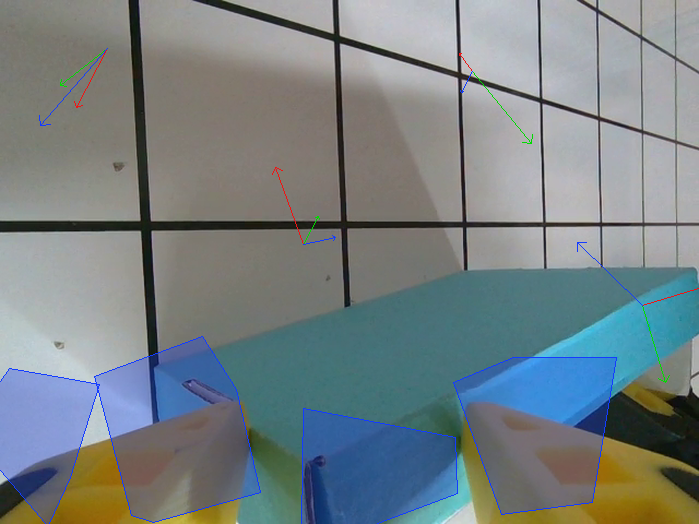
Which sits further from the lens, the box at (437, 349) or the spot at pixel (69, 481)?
Farther: the box at (437, 349)
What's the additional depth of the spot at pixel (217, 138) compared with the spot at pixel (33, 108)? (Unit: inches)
1.6 inches more distance.
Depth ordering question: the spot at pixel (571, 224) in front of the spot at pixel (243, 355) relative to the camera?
No.
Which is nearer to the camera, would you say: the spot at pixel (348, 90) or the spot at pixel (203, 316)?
The spot at pixel (203, 316).
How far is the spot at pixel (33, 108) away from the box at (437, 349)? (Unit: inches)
Straight line: 6.5 inches.
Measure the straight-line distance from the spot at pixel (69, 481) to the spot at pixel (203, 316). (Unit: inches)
5.2 inches or so.
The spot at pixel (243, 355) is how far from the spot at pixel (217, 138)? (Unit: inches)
I'd say 3.8 inches.
